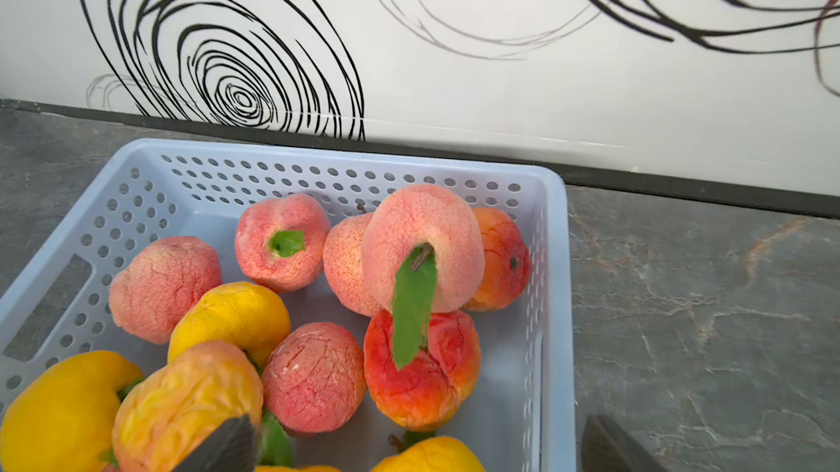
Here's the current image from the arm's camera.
If you set aside whichever of the green leaf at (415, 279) and the pink peach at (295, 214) is farther from the camera, is the pink peach what remains?

no

If a depth map placed the pink peach at the distance where the green leaf really is, would the mapped distance for the pink peach be too low or too high?

too low

Should a stitched panorama frame go on the right or left edge to reveal more space on the side of the gripper opposite the pink peach?

right

